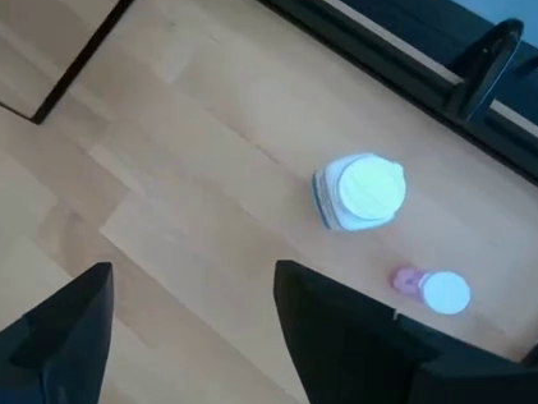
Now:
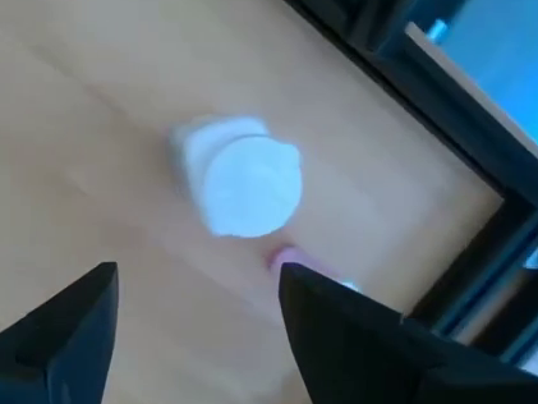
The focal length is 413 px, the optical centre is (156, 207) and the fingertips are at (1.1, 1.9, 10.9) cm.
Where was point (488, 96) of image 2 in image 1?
out of view
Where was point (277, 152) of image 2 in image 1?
[386, 165]
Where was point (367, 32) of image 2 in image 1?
[457, 108]
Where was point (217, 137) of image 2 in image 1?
[343, 162]
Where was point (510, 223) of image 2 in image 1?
out of view
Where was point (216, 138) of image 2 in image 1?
[342, 163]
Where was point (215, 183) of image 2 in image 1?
[342, 193]
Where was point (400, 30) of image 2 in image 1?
[485, 105]
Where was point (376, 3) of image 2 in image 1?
[463, 90]
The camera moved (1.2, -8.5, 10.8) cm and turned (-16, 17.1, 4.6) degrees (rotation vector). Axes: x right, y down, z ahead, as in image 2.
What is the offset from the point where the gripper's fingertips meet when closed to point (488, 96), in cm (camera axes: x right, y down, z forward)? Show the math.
Match in image 1: out of view, so can't triangulate
Depth by eye ≈ 22.4 cm
Right of the camera ≈ 18.3 cm
Down from the camera ≈ -6.1 cm
From the fingertips = (right, down, depth) - fingertips = (18.3, -6.1, 22.4) - (1.1, 1.9, 10.9) = (17.2, -8.0, 11.5) cm
Between the fingers? no
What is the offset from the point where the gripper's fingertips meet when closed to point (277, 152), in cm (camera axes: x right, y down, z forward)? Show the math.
Match in image 1: (386, 165)
Lens distortion: small
With the camera's turn undone = (386, 165) rotated by (16, -17.1, -4.6) degrees = (245, 40)
Parallax in y = 40 - 152 = -112 px
Pixels from centre = 40 - 207 = -167 px
Depth = (focal length * move down - pixels from centre * move ahead) / parallax = (413 * (-8.5) - (-167) * 10.8) / (-112) = (-3510.5 - (-1803.6)) / (-112) = -1706.9 / (-112) = 15.2 cm
Right of the camera = (x - centre x) * depth / focal length = (277 - 156) * 15.2 / 413 = 4.5 cm
Down from the camera = (y - centre y) * depth / focal length = (152 - 207) * 15.2 / 413 = -2.0 cm
From the fingertips = (right, down, depth) - fingertips = (4.5, -2.0, 15.2) - (1.1, 1.9, 10.9) = (3.4, -3.9, 4.3) cm
Between the fingers? no
